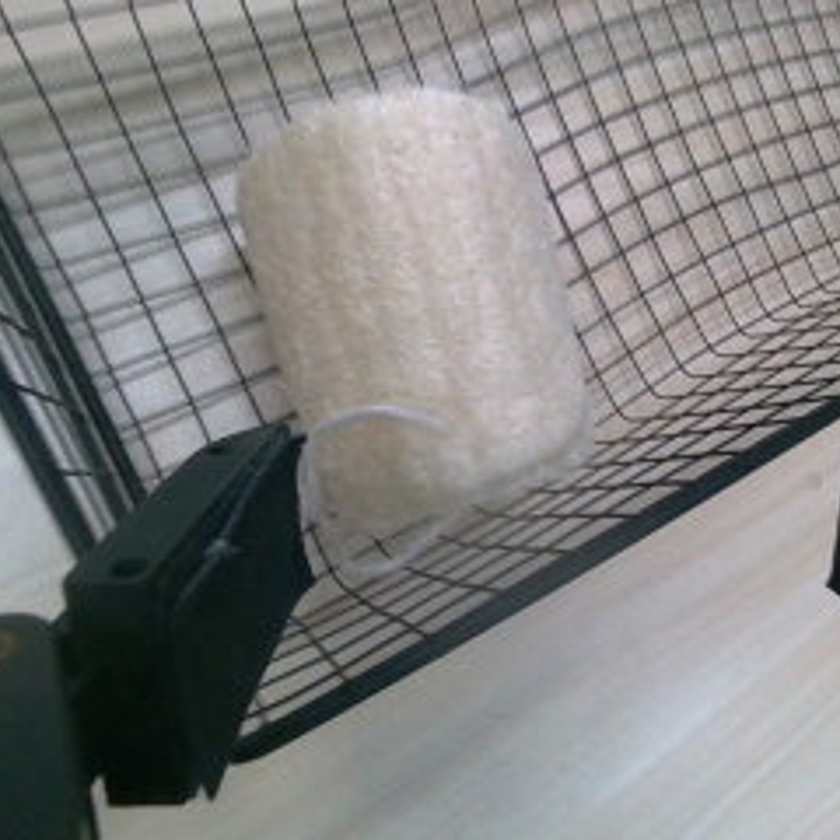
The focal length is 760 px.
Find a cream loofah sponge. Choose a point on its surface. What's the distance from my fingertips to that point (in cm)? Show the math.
Where the fingertips would meet: at (562, 470), depth ~ 11.4 cm
Cream loofah sponge: at (390, 190), depth ~ 13.7 cm
Ahead = object depth - fingertip depth = 13.7 - 11.4 = 2.3 cm
Right of the fingertips ~ -2.9 cm
Down from the fingertips ~ -4.9 cm
Straight-line distance = sqrt(ahead**2 + right**2 + down**2) = sqrt(2.3**2 + (-2.9)**2 + (-4.9)**2) = 6.1 cm
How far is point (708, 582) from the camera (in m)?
0.230
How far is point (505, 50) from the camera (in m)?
0.221
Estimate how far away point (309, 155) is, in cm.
13.9
